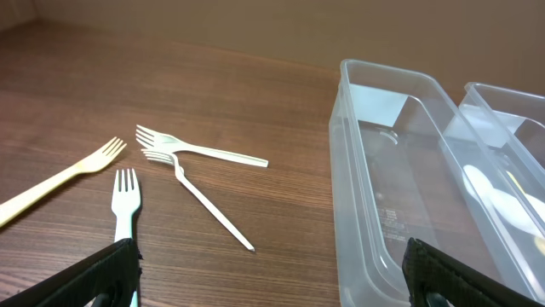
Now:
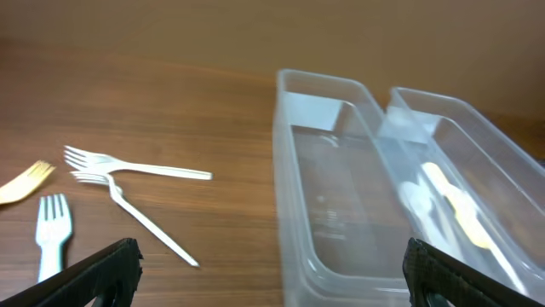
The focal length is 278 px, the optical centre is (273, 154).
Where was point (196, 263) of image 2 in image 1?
[252, 248]
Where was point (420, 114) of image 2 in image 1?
[501, 114]
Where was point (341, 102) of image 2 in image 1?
[406, 97]
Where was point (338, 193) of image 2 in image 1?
[398, 192]
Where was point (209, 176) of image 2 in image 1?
[265, 164]
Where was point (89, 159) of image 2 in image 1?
[157, 139]
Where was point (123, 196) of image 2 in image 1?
[185, 176]
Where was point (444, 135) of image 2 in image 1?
[530, 139]
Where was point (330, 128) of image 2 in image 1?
[391, 124]
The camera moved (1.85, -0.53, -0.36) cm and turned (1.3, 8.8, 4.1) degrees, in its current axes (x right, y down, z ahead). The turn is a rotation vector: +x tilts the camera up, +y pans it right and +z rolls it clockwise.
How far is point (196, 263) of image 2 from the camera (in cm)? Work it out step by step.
Match in image 1: (252, 248)
Lens distortion: small
With the camera's turn undone = (252, 248) rotated by (-1.3, -8.8, -4.1) degrees = (215, 260)
Shift in x = 215 - 196 = 19 px
Pixels from centre = 215 - 273 = -58 px
Depth = (focal length * move right - pixels from centre * move ahead) / shift = (278 * 1.85 - (-58) * (-0.36)) / 19 = (514.3 - 20.88) / 19 = 493.42 / 19 = 26.0 cm
